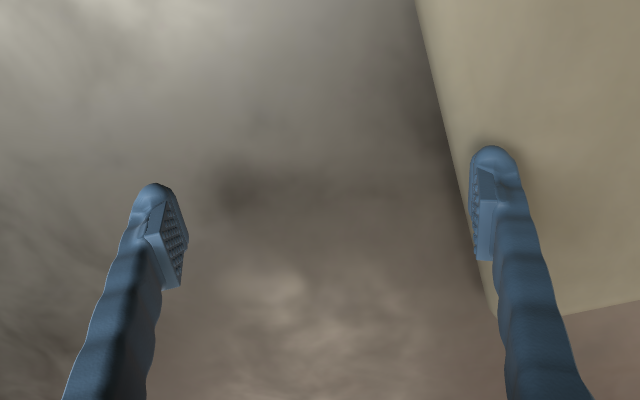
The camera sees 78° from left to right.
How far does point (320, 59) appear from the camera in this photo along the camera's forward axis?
17.3cm

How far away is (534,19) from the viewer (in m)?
0.139

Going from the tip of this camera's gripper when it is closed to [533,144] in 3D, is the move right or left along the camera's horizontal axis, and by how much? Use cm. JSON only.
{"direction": "right", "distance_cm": 8.6}

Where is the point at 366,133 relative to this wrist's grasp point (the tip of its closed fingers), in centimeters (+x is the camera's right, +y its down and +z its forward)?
(2.1, -3.0, 1.3)

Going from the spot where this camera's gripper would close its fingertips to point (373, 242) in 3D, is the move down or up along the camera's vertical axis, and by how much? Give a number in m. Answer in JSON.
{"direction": "down", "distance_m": 0.025}

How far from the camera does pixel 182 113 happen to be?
18.9 centimetres

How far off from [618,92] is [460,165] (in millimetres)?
62

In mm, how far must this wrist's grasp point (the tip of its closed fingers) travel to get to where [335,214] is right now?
39

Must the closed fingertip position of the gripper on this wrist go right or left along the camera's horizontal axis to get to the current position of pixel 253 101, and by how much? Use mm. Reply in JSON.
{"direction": "left", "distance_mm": 31}

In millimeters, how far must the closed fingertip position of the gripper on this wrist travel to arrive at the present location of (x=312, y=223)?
43

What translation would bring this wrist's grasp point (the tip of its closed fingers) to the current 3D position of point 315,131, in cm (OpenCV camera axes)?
(-0.3, -3.1, 1.3)

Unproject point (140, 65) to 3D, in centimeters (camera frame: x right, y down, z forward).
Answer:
(-8.0, -6.0, 17.8)

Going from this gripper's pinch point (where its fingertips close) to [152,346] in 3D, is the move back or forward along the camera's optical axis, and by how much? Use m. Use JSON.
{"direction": "back", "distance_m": 0.057}

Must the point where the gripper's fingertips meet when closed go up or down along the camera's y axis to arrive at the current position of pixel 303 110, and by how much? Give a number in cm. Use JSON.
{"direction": "up", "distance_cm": 4.0}

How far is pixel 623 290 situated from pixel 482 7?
15.9 cm

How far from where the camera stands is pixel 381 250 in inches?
8.85

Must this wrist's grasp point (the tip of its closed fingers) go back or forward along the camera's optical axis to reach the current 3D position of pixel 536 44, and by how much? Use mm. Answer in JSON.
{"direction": "back", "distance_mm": 34}

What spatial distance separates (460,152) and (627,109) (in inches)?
2.45

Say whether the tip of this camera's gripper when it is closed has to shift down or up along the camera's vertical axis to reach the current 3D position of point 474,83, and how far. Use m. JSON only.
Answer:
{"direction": "up", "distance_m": 0.042}

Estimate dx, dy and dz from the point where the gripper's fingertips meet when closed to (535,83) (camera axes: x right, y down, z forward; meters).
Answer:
(0.080, -0.042, -0.027)
